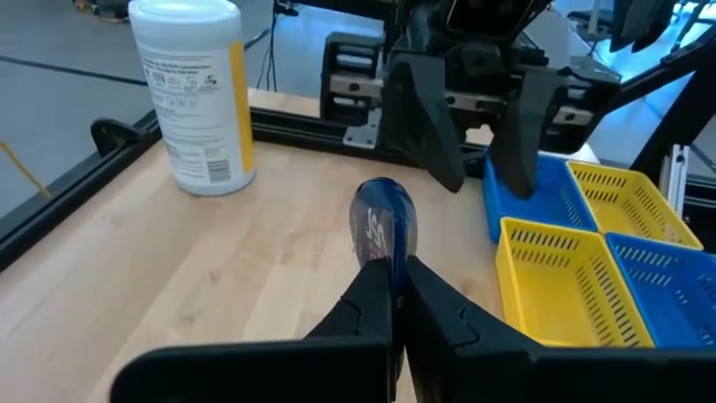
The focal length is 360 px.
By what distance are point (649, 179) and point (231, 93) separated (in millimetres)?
565

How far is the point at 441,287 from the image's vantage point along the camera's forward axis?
3.27 inches

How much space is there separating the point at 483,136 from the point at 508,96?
0.462 m

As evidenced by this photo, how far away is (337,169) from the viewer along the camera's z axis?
1.760ft

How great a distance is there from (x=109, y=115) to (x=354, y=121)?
8.150 ft

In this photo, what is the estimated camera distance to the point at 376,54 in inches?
8.32

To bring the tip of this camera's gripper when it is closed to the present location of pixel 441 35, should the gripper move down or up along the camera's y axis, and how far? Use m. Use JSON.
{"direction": "up", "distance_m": 0.123}

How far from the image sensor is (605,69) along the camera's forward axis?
0.711 feet

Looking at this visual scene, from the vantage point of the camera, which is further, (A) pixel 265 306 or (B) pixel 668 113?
(B) pixel 668 113

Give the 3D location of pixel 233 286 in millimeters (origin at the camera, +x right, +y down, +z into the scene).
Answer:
(-129, 81, 365)

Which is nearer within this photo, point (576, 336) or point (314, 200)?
point (576, 336)

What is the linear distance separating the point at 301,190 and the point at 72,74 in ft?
9.670

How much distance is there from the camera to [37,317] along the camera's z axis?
32.0cm

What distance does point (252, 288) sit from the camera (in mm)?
366

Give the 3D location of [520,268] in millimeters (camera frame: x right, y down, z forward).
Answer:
(185, 73, 419)

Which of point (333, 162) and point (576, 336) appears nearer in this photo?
point (576, 336)

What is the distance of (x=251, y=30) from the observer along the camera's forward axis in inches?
133.75

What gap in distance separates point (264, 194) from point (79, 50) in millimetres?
3383

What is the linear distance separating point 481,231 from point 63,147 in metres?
2.264

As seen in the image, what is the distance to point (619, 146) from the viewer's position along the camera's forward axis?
7.911ft

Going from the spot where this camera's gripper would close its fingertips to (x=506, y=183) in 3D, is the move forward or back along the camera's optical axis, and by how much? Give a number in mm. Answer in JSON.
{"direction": "forward", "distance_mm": 82}

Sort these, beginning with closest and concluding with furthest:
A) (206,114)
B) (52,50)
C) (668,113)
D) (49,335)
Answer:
(49,335), (206,114), (668,113), (52,50)

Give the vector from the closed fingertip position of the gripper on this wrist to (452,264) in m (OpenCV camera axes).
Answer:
(0.095, 0.049, 0.307)

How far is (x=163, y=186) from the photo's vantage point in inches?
18.46

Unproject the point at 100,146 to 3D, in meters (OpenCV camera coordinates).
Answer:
(-0.380, -0.086, 0.523)

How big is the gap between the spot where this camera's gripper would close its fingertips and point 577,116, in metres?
0.190

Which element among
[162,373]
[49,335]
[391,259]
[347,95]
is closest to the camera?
[162,373]
